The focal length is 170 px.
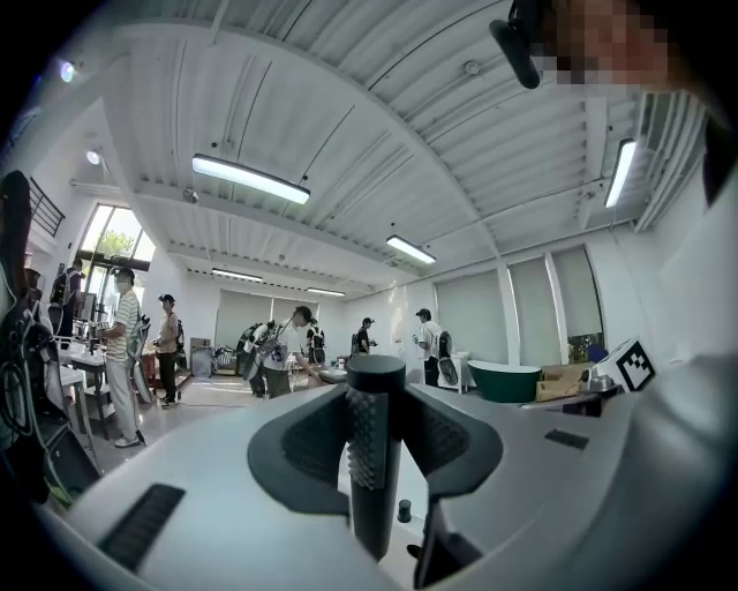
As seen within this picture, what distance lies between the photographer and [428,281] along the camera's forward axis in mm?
4377

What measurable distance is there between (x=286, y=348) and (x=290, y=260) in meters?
2.52

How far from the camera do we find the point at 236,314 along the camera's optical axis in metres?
4.32

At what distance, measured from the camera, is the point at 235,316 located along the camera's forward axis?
430.5 cm

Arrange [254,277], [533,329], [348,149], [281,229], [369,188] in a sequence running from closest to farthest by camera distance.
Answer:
[348,149] → [369,188] → [281,229] → [533,329] → [254,277]

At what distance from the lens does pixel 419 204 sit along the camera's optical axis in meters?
2.15

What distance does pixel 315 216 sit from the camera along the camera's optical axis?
7.723 ft

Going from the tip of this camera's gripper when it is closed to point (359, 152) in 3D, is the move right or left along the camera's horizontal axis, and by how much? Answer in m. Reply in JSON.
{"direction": "left", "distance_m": 0.127}

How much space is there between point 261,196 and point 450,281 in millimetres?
4114

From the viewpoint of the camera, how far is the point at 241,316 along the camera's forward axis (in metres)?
4.42

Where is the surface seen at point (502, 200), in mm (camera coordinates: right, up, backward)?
(1793, 1361, -1871)

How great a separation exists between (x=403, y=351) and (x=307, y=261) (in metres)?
3.37

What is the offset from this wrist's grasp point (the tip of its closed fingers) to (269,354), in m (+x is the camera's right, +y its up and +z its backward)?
(-1.191, -0.592, -1.699)

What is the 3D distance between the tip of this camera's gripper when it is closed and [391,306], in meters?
5.12

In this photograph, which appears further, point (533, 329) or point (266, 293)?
point (266, 293)

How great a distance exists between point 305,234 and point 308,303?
11.394 feet

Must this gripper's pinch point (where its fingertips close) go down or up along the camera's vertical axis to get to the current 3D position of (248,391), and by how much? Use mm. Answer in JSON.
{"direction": "down", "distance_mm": 1887}

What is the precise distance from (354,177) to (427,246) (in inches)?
79.28

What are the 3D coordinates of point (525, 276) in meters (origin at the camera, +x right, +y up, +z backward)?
(3.095, 0.463, -2.829)

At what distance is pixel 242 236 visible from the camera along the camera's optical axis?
103.71 inches

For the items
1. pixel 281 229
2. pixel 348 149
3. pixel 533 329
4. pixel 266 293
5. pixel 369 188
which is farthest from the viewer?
pixel 266 293

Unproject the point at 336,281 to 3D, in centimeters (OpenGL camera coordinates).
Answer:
(-101.5, 52.9, -496.1)

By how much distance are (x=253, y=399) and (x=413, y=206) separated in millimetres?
4166

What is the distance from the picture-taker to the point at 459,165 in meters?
1.49

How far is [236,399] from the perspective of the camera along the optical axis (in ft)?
8.03

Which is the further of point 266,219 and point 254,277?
point 254,277

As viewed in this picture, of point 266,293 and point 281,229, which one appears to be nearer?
point 281,229
